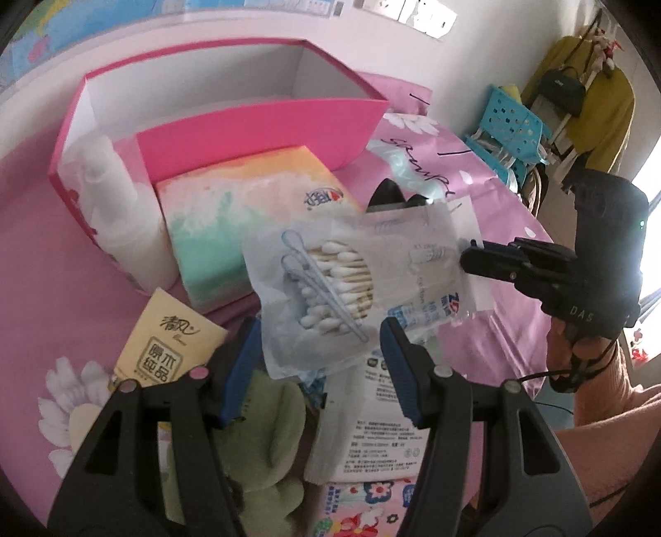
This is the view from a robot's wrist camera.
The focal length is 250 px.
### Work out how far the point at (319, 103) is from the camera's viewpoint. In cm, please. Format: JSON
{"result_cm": 16.6}

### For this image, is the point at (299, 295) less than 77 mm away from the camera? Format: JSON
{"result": false}

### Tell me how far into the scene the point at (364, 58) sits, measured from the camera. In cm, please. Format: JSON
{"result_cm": 34.1}

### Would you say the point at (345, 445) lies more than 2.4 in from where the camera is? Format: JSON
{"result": true}

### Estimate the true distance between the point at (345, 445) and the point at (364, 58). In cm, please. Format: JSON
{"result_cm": 51.3}

